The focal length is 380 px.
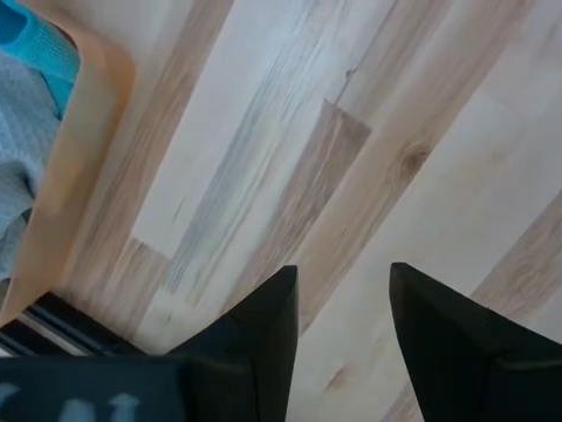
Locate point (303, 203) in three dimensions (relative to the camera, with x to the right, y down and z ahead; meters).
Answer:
(0.018, -0.006, 0.297)

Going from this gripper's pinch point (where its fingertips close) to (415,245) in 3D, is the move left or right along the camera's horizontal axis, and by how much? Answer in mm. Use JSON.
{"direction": "right", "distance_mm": 85}

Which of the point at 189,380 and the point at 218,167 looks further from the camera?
the point at 218,167

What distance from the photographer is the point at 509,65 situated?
0.236 m

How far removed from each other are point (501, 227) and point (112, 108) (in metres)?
0.303

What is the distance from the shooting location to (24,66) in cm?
28.5

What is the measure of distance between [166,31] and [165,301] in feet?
0.750

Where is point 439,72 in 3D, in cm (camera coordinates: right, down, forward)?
(10.7, -9.3, 24.8)

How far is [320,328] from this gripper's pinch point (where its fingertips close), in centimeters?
22.9

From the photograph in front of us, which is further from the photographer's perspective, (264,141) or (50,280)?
(50,280)

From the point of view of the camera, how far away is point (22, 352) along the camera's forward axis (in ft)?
1.273

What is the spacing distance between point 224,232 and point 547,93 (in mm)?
255

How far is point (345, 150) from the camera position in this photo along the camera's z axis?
0.912 ft

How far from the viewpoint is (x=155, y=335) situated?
1.214 feet

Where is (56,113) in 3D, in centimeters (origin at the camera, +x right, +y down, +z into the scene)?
(-17.3, -7.6, 30.5)

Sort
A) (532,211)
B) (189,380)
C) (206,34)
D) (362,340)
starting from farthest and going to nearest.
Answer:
(362,340) > (206,34) > (532,211) > (189,380)

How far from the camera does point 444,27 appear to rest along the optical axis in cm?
24.1

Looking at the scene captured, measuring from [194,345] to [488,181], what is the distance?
0.839ft

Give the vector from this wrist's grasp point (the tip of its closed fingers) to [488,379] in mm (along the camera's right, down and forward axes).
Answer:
(14, 6, -53)

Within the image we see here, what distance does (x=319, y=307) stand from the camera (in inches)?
12.48

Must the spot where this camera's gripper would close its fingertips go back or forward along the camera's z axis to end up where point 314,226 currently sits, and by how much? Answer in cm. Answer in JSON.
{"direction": "forward", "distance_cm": 19.1}

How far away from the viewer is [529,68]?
23.4 cm

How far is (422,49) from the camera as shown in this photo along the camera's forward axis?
0.248m

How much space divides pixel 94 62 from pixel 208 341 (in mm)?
243

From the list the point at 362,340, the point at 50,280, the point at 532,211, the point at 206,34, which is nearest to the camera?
the point at 532,211

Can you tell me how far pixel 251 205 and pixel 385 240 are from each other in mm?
110
